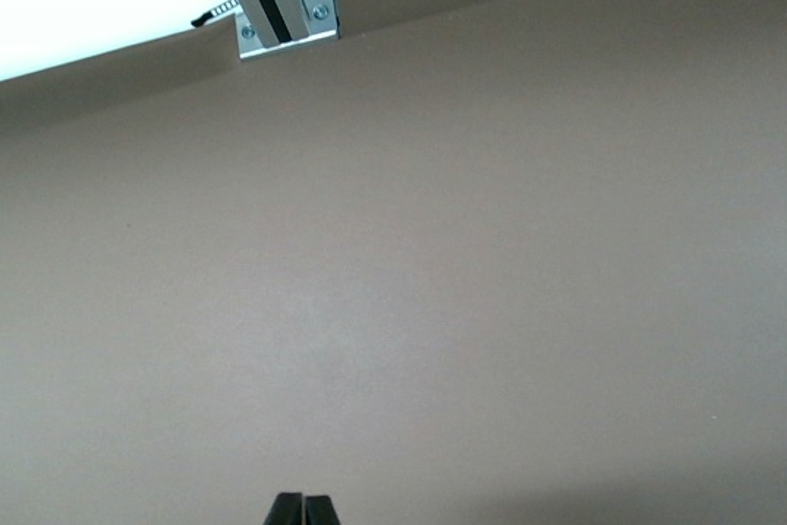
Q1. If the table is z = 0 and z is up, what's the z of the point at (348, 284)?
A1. about 0.0 cm

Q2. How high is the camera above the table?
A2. about 40.0 cm

